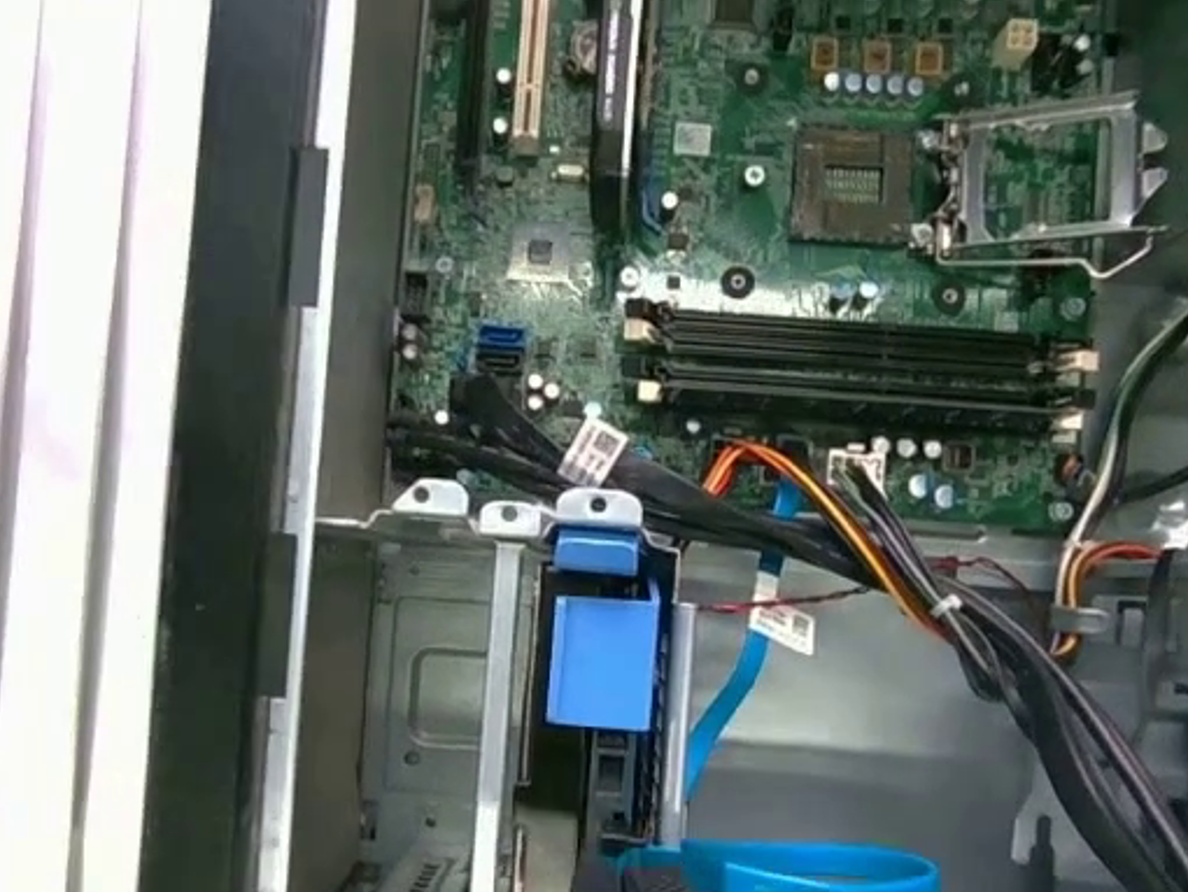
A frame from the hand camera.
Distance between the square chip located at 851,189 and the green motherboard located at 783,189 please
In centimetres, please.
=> Around 2.4 cm.
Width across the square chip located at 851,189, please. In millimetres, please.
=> Close to 40 mm.
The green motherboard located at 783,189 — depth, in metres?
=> It's roughly 0.329 m from the lens.
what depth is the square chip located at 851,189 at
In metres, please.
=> About 0.327 m from the camera.
